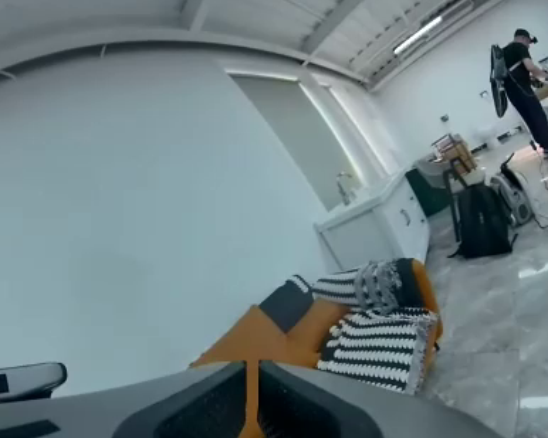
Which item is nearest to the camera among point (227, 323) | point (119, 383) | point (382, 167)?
point (119, 383)

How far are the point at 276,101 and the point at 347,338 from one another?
8.104ft

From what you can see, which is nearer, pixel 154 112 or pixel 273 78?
pixel 154 112

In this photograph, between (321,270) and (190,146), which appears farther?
(321,270)

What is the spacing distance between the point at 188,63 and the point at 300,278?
1942mm

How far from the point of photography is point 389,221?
1.255m

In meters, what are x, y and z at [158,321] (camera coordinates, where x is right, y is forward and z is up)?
(-0.487, 0.764, -0.424)

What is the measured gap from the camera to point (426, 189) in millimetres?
2501

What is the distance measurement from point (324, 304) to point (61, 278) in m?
1.213

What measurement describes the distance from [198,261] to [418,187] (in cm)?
275.0

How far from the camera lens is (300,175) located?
1.740 m

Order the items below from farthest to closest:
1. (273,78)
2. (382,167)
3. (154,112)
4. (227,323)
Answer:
(382,167) → (273,78) → (154,112) → (227,323)

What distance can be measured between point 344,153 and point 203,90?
6.526 feet

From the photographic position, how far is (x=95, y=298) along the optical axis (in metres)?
0.657

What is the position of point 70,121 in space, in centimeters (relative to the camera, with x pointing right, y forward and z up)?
(-108.6, 86.0, 59.0)

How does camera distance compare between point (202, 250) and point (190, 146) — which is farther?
point (190, 146)

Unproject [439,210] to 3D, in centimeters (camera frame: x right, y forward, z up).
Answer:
(214.2, 249.9, 16.9)

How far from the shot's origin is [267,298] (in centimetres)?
108.2

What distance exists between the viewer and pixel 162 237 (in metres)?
0.931

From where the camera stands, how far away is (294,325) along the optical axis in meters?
0.973

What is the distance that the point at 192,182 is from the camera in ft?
3.767

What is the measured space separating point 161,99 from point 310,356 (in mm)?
1709

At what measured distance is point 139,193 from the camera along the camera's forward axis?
0.950 metres
